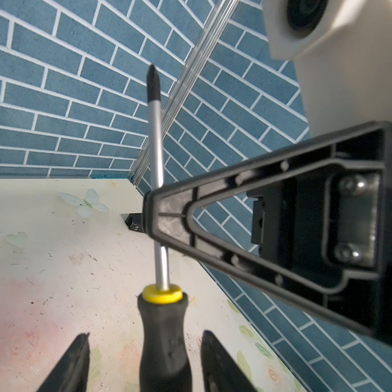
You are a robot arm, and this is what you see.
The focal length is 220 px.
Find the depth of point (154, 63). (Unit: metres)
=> ~0.523 m
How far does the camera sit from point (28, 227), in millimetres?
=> ~321 mm
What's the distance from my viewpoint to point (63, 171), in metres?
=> ~0.493 m
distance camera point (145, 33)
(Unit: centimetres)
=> ~46.0 cm
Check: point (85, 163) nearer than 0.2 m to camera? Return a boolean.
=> false
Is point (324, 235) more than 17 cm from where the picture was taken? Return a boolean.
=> false
